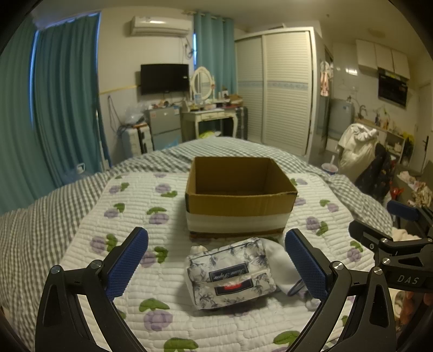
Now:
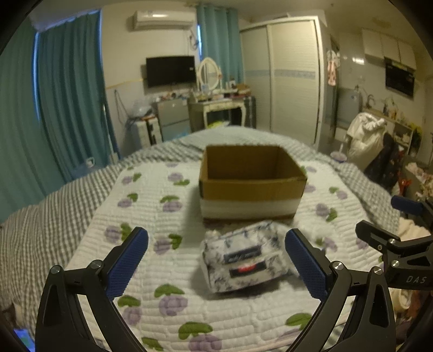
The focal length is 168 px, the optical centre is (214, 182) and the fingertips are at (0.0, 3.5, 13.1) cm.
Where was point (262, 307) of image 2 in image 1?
[249, 325]
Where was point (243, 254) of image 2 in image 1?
[229, 272]
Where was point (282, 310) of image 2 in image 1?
[269, 328]
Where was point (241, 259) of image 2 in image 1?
[227, 277]
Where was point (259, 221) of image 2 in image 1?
[247, 237]
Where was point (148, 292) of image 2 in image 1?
[133, 306]
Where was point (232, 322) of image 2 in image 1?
[218, 339]
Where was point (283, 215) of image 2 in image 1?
[272, 230]
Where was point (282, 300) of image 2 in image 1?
[270, 318]
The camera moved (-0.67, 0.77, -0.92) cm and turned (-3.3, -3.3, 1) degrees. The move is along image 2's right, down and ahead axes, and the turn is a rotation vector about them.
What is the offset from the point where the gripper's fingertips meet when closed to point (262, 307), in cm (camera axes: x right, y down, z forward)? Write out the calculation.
Match in image 1: (249, 325)
Lens distortion: too large to triangulate
Depth: about 17.3 cm
Right of the camera: about 6.5 cm
Down from the camera: about 17.0 cm
From the fingertips = (right, down, depth) - fingertips = (6.5, 17.0, 17.3) - (0.0, 3.5, 13.1) = (6.5, 13.5, 4.2) cm
Would closing now pinch that exact spot? no
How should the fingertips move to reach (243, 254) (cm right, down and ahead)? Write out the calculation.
Match in image 1: (229, 272)
Lens distortion: too large to triangulate
Depth: about 21.1 cm
Right of the camera: about 4.0 cm
Down from the camera: about 9.9 cm
From the fingertips = (right, down, depth) - fingertips = (4.0, 9.9, 21.1) - (0.0, 3.5, 13.1) = (4.0, 6.4, 8.0) cm
Would closing now pinch that exact spot? no
